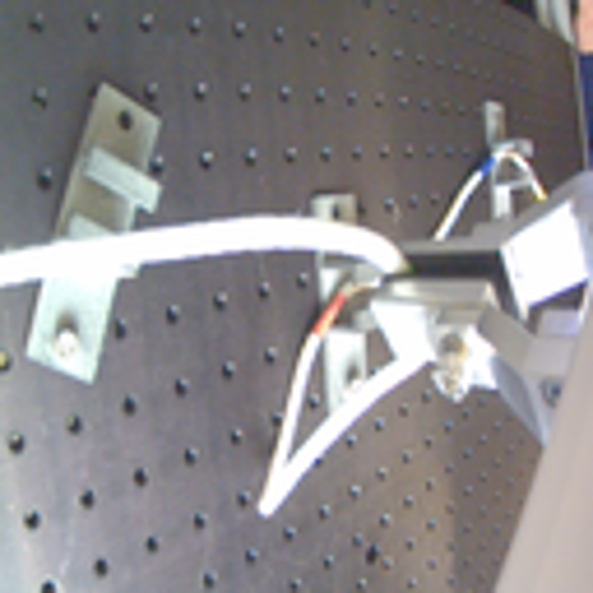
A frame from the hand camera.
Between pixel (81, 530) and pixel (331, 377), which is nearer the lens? Pixel (81, 530).
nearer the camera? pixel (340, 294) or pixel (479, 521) Closer: pixel (340, 294)
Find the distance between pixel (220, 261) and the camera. The depth is 233 millimetres.
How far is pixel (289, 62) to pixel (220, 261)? It comes to 93 millimetres.
